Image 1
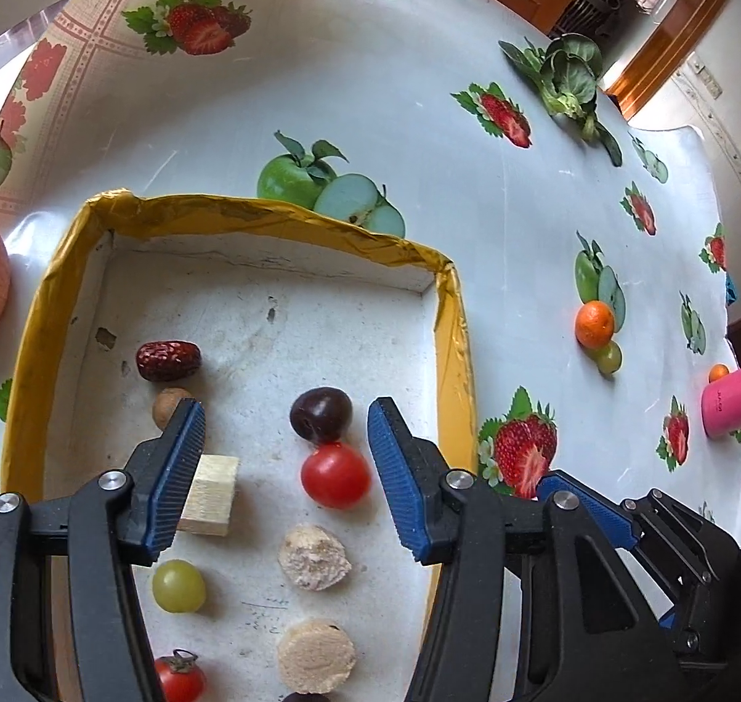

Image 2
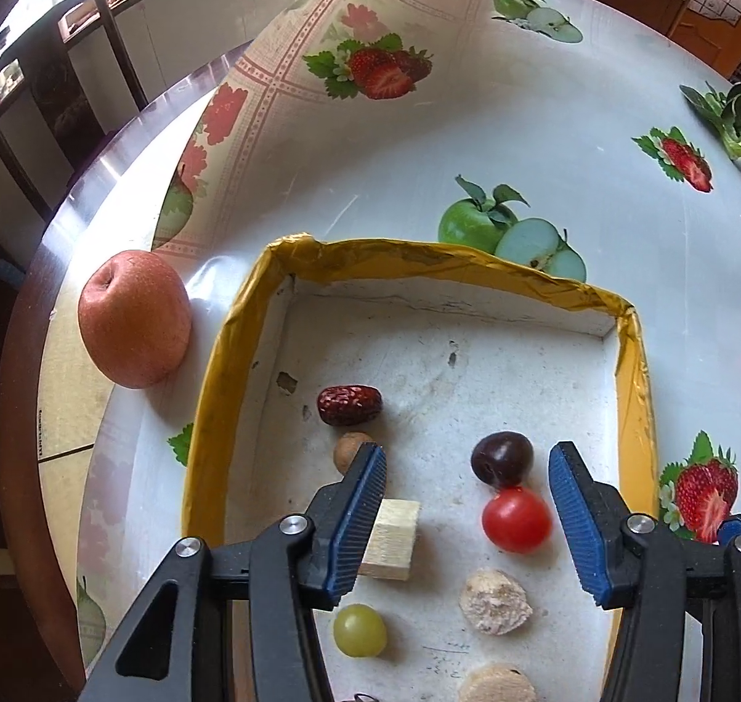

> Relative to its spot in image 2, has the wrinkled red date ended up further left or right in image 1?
Left.
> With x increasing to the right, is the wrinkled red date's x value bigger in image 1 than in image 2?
No.
